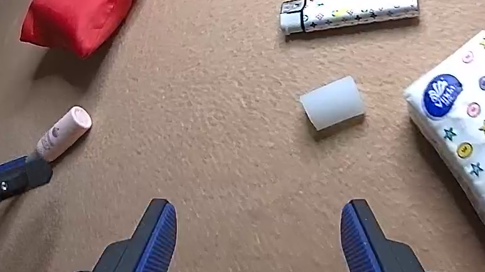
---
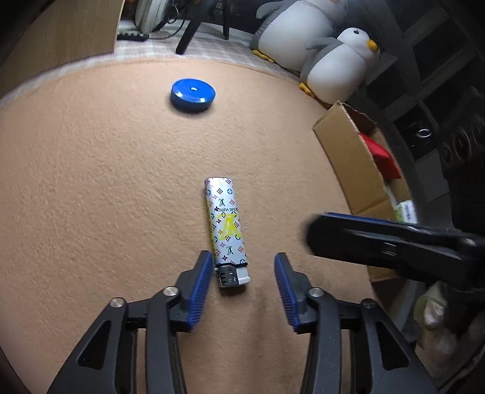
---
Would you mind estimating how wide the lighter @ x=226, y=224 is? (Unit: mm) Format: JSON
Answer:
{"answer_mm": 22}
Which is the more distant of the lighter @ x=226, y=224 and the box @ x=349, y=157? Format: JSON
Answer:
{"answer": "box"}
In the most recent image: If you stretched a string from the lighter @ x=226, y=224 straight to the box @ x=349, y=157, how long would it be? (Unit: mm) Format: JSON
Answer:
{"answer_mm": 191}
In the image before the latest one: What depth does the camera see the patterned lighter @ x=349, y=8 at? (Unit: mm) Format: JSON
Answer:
{"answer_mm": 211}
